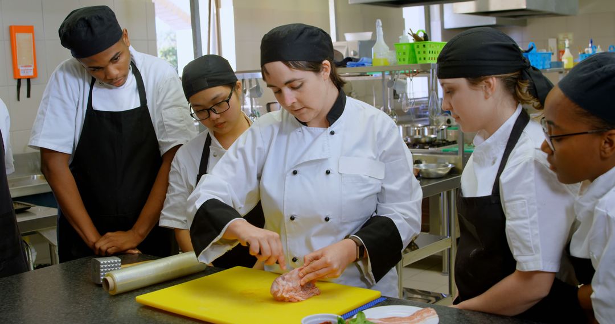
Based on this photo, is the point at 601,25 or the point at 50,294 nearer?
the point at 50,294

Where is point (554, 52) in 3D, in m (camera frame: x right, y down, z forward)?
(2.81, -1.26, 6.94)

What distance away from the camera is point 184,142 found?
2289 mm

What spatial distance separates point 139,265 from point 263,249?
397mm

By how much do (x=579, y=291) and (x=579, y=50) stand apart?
6.15m

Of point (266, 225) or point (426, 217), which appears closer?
point (266, 225)

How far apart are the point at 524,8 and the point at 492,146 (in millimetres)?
3740

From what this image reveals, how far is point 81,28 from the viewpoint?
2.10 metres

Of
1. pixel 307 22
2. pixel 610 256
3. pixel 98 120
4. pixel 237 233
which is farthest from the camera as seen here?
pixel 307 22

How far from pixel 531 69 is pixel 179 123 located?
4.26 ft

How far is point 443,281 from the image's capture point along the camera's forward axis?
178 inches

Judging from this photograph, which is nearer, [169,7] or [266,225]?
[266,225]

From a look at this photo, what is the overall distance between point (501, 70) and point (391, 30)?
5.72 m

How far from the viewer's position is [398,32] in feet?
23.5

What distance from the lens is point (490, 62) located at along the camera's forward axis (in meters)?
1.49

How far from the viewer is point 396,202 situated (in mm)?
1740

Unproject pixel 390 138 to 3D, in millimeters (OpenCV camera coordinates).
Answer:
(240, -68, 1760)

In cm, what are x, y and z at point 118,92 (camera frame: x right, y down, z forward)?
(-71, -26, 228)

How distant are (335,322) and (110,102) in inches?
53.9

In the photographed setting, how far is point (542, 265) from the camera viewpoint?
137 centimetres

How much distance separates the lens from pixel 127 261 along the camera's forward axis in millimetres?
1991

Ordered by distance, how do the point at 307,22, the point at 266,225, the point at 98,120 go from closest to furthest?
the point at 266,225 → the point at 98,120 → the point at 307,22

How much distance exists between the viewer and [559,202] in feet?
4.53
